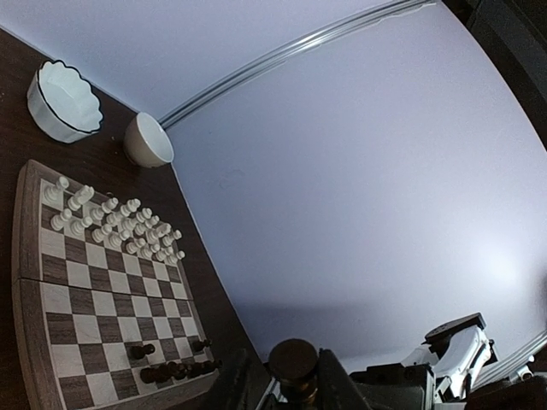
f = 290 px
The lateral correction needed for the board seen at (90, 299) is to the left.
To line up on the dark pawn seen at (139, 352), the camera view shows the gripper should go down.
The board appears at a camera distance of 0.244m.
The horizontal offset in the image from the tool tip to the dark pawn seen at (139, 352) is 0.156m to the left.
